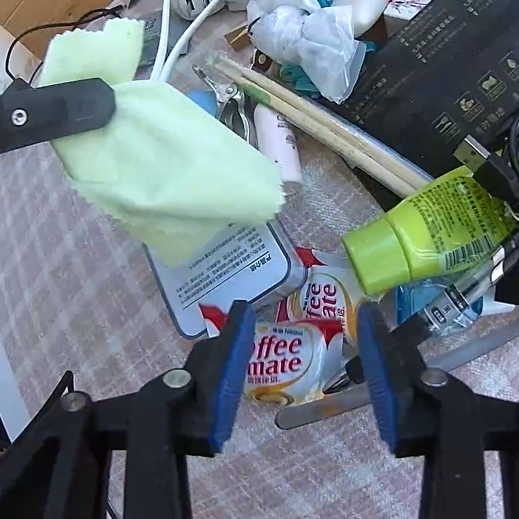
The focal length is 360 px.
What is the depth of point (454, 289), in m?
0.127
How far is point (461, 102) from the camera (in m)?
0.144
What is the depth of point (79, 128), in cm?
10.1
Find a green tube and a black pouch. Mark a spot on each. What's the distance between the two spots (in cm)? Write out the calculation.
Green tube: at (432, 226), depth ≈ 13.5 cm
Black pouch: at (472, 81), depth ≈ 14.1 cm
Difference across the image ≈ 7.0 cm
Depth difference = 14.1 − 13.5 = 0.6 cm
Total distance = √(difference across the image² + depth difference²) = √(7.0² + 0.6²) = 7.0 cm
